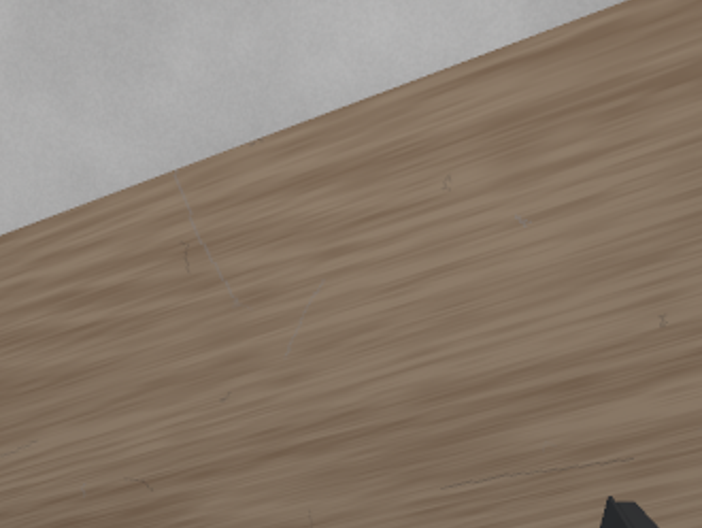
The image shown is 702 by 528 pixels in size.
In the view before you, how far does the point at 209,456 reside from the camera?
0.187 metres

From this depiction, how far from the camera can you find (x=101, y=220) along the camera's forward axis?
16.4cm

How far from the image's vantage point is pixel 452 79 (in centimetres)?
15.7

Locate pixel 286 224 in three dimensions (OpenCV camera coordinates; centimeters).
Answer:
(-1.4, -0.8, 16.6)

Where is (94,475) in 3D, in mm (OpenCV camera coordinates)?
(-65, 54, 188)

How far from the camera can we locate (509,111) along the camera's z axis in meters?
0.160

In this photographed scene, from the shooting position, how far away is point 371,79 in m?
0.157

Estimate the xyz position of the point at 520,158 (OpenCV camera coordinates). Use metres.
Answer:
(0.033, -0.021, 0.163)

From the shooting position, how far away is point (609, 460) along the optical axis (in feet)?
0.621

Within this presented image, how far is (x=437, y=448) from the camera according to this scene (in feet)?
0.614

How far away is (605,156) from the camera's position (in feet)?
0.536

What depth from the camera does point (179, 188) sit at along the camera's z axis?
0.163 metres
